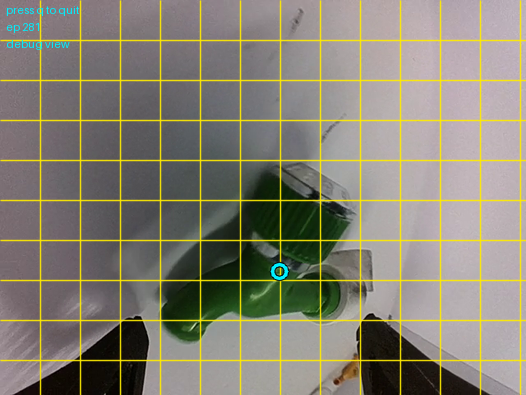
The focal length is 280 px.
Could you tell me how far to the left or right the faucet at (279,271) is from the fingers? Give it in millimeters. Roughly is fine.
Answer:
right: 9
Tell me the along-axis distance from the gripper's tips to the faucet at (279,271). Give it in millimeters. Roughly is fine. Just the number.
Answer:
21
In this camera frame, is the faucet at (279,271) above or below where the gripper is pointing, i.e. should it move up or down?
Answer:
up
